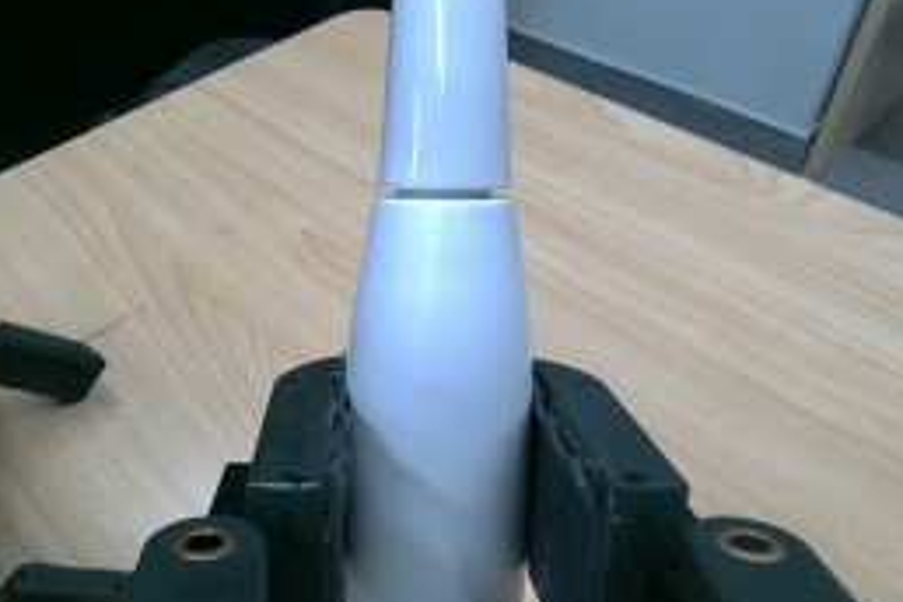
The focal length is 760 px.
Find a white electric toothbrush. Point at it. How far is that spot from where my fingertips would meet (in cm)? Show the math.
Where the fingertips would meet: pixel (430, 418), depth ~ 11.2 cm
White electric toothbrush: pixel (439, 327), depth ~ 8.5 cm
Forward = object depth - fingertip depth = 8.5 - 11.2 = -2.7 cm
Right of the fingertips ~ -0.1 cm
Down from the fingertips ~ -1.2 cm
Straight-line distance = sqrt(forward**2 + right**2 + down**2) = sqrt((-2.7)**2 + (-0.1)**2 + (-1.2)**2) = 3.0 cm
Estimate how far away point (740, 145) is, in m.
1.303
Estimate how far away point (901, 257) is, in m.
0.308
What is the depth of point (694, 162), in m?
0.359
